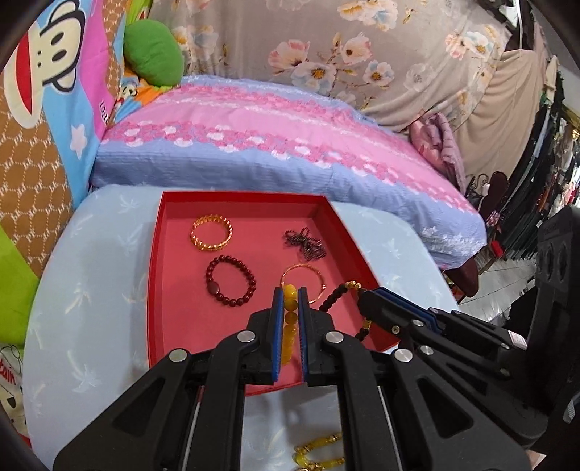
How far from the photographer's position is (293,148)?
1.544ft

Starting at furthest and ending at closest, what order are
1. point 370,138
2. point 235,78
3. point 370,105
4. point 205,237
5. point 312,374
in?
point 370,105 → point 235,78 → point 370,138 → point 205,237 → point 312,374

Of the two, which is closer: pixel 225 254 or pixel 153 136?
pixel 225 254

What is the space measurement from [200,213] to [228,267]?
9.0 centimetres

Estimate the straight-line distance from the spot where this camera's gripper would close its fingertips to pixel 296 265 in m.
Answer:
0.158

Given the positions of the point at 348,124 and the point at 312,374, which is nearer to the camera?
the point at 312,374

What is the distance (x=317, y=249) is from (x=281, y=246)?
0.053m

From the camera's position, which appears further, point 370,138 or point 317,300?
point 370,138

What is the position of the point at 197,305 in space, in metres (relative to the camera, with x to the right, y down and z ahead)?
(-0.098, 0.075, 0.214)

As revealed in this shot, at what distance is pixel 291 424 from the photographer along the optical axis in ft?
0.501

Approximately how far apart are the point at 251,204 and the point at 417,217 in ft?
1.446

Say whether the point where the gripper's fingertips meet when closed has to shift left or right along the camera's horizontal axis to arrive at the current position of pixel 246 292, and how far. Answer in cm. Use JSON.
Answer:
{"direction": "left", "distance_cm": 4.9}

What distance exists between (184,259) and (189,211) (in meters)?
0.072

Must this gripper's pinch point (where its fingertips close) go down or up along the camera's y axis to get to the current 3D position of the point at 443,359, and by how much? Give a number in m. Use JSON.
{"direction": "down", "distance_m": 0.018}

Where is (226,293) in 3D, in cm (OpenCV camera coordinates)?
(-7.1, 6.5, 23.4)

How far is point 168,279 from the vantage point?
0.726 feet

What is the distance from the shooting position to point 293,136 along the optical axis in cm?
52.9

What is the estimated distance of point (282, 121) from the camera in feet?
1.950

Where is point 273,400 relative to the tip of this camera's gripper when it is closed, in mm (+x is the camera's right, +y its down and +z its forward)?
(-15, 121, 37)

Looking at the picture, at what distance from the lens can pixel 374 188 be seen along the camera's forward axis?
471mm

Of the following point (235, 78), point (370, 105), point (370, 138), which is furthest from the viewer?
point (370, 105)

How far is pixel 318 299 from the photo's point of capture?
26.1 cm

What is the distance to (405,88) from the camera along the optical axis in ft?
2.918

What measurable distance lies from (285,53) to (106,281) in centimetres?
109.9

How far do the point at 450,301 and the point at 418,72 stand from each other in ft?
3.835

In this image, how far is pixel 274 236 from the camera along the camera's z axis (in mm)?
315

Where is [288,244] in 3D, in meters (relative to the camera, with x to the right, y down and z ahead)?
(-0.002, 0.013, 0.313)
